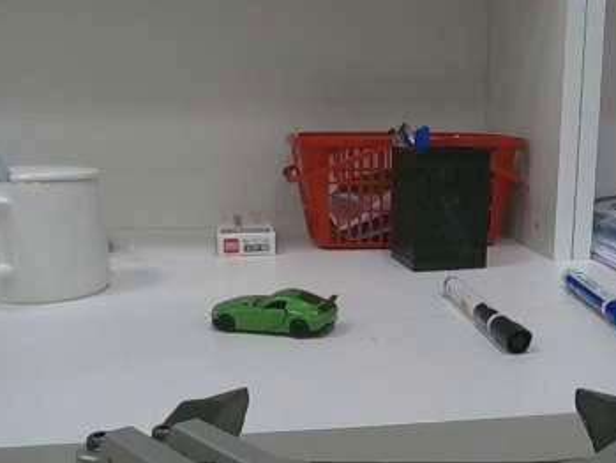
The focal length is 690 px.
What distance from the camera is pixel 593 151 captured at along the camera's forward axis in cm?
64.2

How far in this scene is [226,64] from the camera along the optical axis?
2.770ft

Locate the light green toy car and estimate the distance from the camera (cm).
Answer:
(274, 317), 44.0 cm

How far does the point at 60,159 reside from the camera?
85.5 centimetres

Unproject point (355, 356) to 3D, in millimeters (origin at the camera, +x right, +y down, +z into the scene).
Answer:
(28, 73, 405)

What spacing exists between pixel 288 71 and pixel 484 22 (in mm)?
252

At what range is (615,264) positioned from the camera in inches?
24.22

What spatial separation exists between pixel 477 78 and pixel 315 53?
206 mm

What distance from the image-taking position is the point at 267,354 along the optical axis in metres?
0.41

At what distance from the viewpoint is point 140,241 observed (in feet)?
2.58

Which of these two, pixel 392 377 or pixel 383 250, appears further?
pixel 383 250

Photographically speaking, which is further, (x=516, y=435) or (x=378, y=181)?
(x=378, y=181)

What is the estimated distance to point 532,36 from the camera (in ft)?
2.33

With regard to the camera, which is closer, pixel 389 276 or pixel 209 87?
pixel 389 276

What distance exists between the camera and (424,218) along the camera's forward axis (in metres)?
0.61

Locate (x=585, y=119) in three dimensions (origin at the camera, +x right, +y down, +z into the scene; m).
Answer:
(0.263, -0.107, 0.636)

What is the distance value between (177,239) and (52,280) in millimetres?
268

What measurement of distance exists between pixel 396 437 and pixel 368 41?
626 mm
